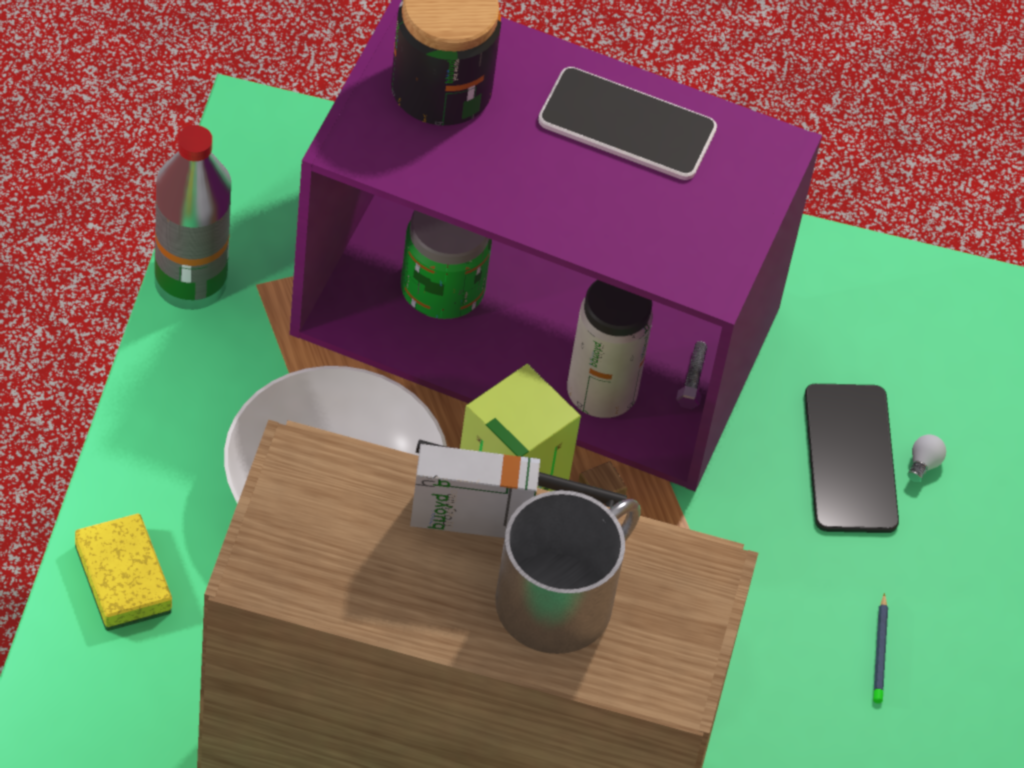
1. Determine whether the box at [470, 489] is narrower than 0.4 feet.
yes
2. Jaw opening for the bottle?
0.2 feet
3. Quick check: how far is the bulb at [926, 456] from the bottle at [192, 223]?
2.2 feet
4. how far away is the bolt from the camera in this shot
11.6 feet
